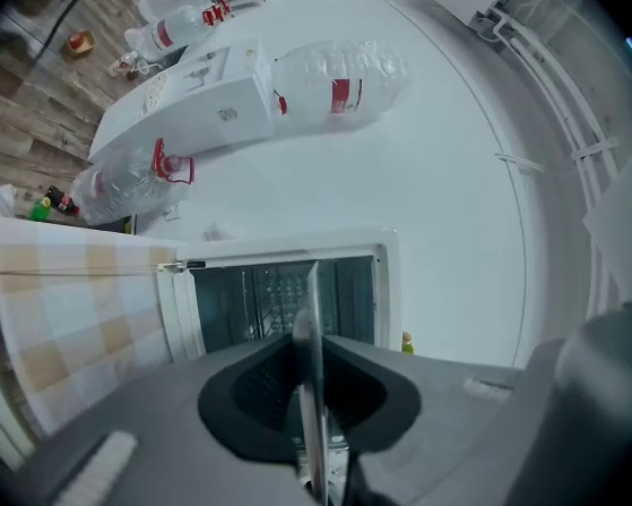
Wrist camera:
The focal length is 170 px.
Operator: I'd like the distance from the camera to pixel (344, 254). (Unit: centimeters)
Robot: 16.6 centimeters
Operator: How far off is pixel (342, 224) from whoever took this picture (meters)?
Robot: 0.586 meters
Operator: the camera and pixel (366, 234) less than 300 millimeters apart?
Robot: Yes
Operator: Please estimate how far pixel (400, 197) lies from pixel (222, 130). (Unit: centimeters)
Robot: 71.3 centimeters
